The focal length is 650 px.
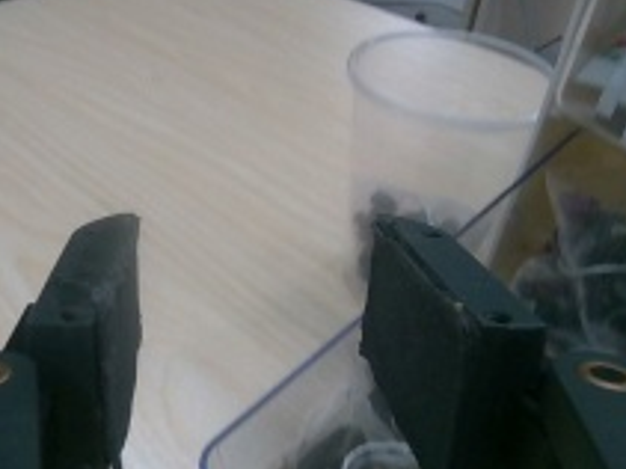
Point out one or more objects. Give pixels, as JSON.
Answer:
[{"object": "clear bin", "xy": [310, 455]}]

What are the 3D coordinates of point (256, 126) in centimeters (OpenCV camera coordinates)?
(-3.3, -6.2, 36.7)

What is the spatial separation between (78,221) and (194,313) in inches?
3.13

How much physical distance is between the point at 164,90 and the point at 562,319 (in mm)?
277

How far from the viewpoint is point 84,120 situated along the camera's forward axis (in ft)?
1.16

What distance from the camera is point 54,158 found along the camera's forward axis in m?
0.32

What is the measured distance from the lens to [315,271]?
0.927 ft

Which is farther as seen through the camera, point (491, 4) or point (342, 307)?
point (491, 4)

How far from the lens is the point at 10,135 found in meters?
0.34

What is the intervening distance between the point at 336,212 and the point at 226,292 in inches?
2.98

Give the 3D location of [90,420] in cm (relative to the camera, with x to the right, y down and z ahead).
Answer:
(-2.5, 2.1, 7.1)

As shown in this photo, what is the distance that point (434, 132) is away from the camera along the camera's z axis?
21.1 cm

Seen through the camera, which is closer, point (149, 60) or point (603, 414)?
point (603, 414)

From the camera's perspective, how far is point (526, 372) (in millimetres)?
77

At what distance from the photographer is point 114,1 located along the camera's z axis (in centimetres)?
48.6

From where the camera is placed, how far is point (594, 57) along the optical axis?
17.4 centimetres

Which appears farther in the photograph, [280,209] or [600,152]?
[280,209]

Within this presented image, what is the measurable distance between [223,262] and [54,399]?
211mm
